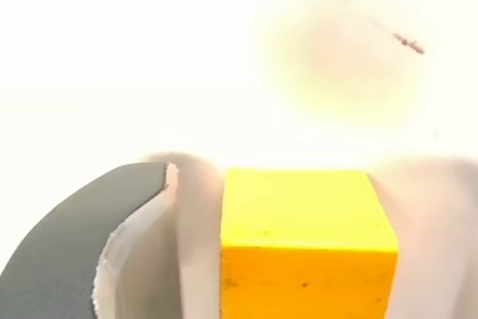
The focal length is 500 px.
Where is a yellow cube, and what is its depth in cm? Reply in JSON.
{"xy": [308, 258], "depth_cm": 10.7}
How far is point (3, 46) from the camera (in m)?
0.140
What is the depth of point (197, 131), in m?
0.144
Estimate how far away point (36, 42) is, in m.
0.138
